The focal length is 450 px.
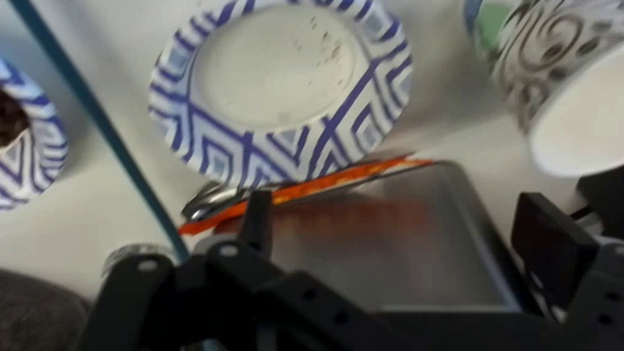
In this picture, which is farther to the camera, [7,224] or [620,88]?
[7,224]

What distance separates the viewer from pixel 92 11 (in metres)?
0.234

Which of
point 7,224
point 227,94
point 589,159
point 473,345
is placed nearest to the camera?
point 473,345

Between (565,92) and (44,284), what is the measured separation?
17.27 inches

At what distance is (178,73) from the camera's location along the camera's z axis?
0.241 meters

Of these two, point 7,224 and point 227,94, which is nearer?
point 227,94

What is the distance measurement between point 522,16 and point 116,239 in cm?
35.1

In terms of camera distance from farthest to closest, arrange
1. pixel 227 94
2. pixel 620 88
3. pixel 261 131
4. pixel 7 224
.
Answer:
pixel 7 224, pixel 261 131, pixel 227 94, pixel 620 88

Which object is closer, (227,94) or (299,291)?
(299,291)

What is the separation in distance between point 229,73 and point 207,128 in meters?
0.038

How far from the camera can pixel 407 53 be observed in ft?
0.820

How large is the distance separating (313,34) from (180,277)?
0.648ft

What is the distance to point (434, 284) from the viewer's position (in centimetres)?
32.2

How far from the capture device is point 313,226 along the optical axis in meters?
0.371

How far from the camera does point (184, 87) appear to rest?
0.259m

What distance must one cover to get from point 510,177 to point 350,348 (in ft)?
1.407

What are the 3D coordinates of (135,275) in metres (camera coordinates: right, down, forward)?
(-0.040, 0.023, 0.103)

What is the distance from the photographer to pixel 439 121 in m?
0.365

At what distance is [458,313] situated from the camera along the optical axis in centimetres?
9.7

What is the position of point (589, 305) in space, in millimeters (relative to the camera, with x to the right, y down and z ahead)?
(54, 25, 90)

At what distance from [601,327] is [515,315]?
0.017 meters

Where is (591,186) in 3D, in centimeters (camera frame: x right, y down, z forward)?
(28.9, 1.1, 47.0)

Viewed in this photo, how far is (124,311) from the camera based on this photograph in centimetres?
9.2
